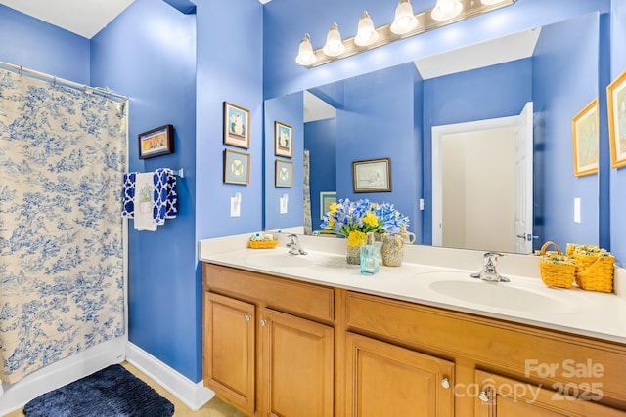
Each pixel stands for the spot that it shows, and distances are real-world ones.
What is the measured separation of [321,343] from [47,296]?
183 cm

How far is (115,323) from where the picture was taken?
81.5 inches

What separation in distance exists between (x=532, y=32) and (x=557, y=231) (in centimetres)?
88

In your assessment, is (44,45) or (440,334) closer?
(440,334)

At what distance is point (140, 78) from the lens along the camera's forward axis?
1.99m

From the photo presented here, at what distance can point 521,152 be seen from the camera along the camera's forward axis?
4.15 ft

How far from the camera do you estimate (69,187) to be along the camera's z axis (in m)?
1.84

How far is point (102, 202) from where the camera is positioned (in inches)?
78.5

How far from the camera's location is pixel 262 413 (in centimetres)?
138

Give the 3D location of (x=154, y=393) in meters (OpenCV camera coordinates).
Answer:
(-1.01, 1.18, 1.74)

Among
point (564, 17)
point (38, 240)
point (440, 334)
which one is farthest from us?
point (38, 240)

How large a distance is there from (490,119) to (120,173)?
245cm

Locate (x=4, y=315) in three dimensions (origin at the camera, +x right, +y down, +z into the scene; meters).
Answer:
(-1.78, 0.62, 1.58)

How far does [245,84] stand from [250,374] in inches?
71.4

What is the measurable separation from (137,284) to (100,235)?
44cm

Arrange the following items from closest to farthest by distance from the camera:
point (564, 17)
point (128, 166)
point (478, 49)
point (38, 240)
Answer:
point (564, 17)
point (478, 49)
point (38, 240)
point (128, 166)

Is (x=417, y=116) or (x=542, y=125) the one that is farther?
(x=417, y=116)

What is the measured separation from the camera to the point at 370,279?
1.15 m

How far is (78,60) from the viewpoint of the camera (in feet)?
7.77

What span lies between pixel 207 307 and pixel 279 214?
783 millimetres

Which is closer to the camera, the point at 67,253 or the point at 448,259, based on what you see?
the point at 448,259

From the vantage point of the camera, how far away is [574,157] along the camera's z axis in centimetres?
111

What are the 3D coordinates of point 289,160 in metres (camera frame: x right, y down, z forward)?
(-0.18, -0.36, 2.04)
